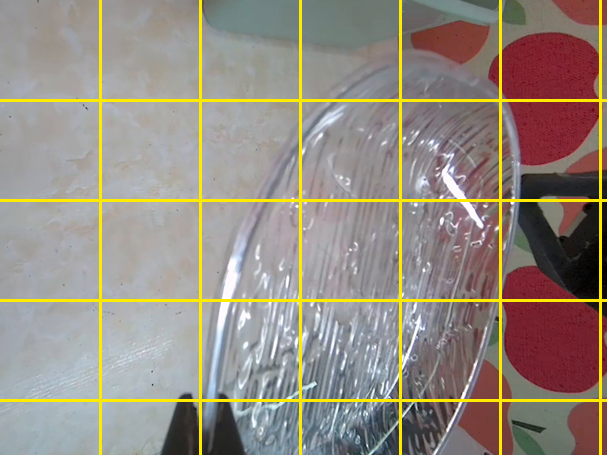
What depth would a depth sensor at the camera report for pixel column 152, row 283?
I'd estimate 382 mm.
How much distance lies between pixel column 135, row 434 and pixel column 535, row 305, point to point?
Roughly 653 mm in a straight line.
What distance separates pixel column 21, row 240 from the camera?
281 mm, roughly.
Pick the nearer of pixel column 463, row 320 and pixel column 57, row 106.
Looks like pixel column 463, row 320.
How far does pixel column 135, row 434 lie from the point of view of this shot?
About 376 mm from the camera.
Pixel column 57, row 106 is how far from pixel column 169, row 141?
122 mm or so.
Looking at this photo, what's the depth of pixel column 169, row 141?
About 390 mm.
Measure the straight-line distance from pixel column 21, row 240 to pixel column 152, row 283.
That's roughly 138 mm.
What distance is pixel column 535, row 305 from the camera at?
The depth is 750 mm.
